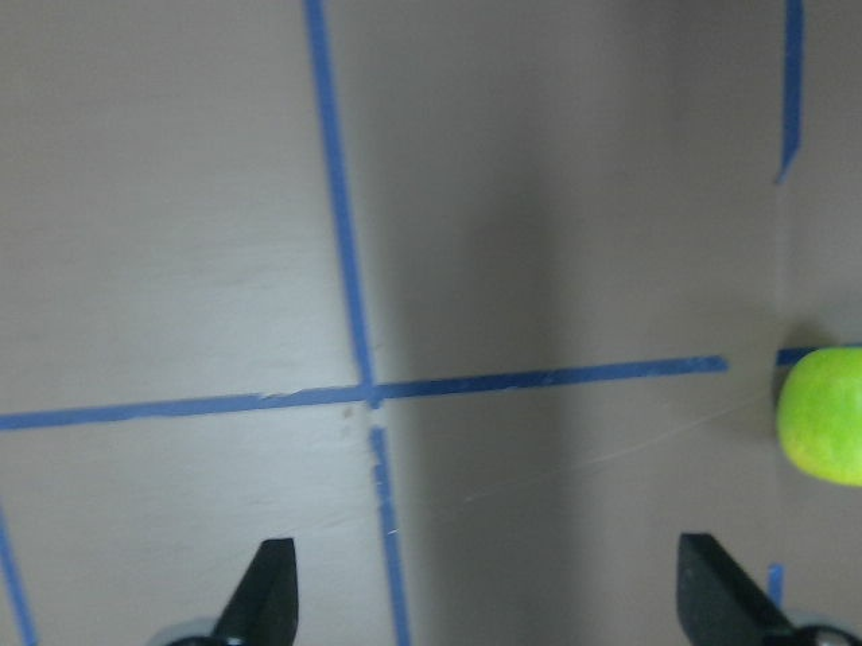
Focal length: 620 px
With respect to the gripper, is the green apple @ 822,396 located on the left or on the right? Right
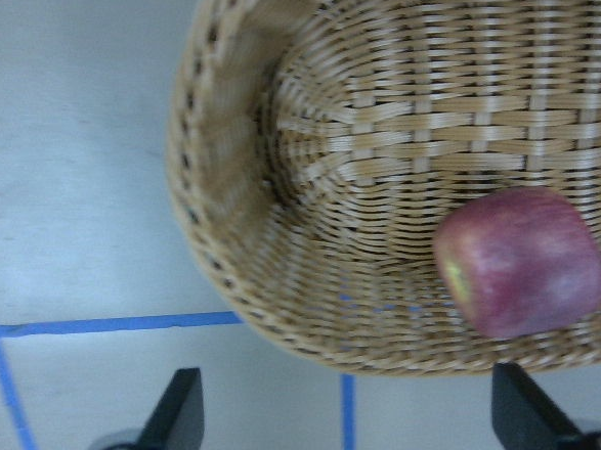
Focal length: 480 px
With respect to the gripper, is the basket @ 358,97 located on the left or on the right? Right
